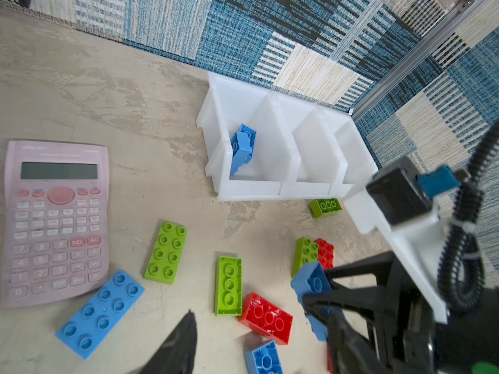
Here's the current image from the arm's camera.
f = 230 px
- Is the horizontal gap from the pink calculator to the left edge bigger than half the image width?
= no
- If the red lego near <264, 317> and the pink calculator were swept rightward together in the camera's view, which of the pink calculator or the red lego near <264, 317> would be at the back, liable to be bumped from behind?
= the pink calculator
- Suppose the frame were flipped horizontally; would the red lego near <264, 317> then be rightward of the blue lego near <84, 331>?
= no
